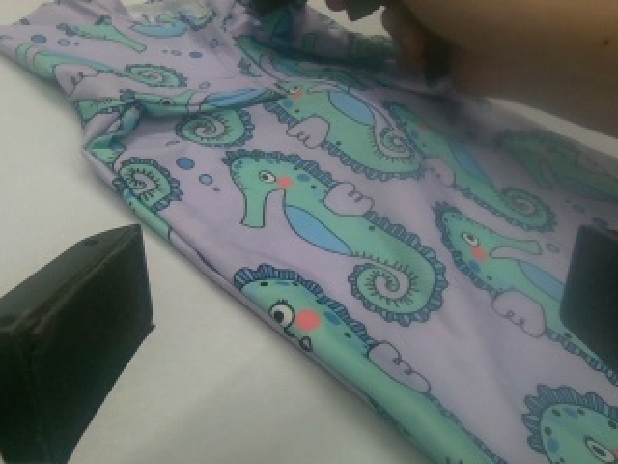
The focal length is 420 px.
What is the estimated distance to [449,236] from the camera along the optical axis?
0.195m

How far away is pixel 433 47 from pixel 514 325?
185mm

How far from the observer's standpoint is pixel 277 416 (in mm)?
126

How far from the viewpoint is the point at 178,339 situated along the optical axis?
0.138 meters

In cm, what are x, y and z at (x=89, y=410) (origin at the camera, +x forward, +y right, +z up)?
(6.8, -3.6, -2.9)

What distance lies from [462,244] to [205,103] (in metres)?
0.153

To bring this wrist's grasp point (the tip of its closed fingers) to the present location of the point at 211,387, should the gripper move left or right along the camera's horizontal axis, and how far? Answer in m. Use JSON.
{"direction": "left", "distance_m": 0.040}

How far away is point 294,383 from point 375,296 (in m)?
0.049

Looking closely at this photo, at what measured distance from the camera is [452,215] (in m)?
0.210

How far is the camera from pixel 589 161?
0.928 feet

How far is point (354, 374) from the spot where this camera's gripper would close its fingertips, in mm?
40

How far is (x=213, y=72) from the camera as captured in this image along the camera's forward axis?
27.8 centimetres

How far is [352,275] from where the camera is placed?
0.170 metres

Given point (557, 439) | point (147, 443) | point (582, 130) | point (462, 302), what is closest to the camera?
point (147, 443)

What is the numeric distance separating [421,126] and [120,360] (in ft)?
0.769

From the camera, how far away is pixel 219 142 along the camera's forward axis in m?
0.223

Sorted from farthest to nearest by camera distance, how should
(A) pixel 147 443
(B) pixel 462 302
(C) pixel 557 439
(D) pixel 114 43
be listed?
1. (D) pixel 114 43
2. (B) pixel 462 302
3. (C) pixel 557 439
4. (A) pixel 147 443

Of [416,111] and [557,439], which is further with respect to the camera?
[416,111]

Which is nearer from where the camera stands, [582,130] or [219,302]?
[219,302]

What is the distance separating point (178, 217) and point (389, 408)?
107 mm

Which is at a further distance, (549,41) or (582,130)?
(582,130)

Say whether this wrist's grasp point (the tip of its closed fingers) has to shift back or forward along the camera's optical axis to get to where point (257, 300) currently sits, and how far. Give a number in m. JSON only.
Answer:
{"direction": "forward", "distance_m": 0.033}

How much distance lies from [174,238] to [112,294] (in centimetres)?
8.9

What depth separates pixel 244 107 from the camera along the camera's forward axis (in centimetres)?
24.2

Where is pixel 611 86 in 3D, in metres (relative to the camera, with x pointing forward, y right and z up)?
(0.208, 0.152, 0.073)

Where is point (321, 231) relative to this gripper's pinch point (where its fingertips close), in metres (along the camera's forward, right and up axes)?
(0.072, -0.005, 0.008)

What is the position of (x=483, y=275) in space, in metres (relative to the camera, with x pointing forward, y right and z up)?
(0.184, 0.077, -0.019)
